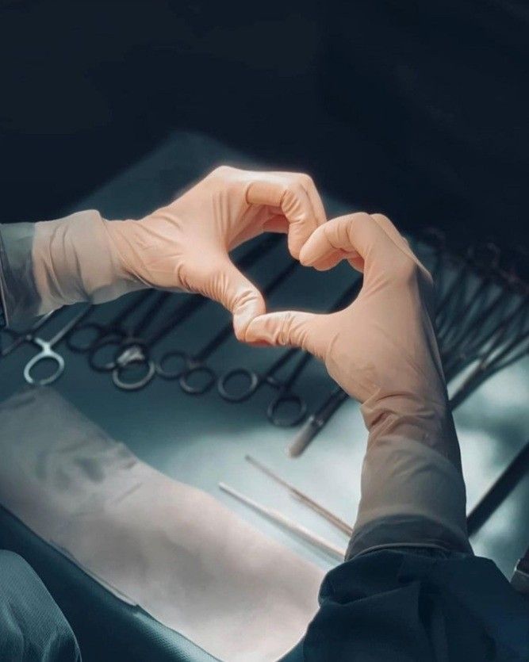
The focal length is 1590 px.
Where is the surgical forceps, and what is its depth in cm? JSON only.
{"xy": [178, 315], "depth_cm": 125.2}
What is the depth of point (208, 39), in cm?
129.9
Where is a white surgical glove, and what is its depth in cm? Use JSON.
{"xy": [385, 382], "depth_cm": 99.6}
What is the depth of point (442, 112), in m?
1.244
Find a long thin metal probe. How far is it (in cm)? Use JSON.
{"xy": [287, 524], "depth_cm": 113.3}
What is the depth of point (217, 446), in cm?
119.7
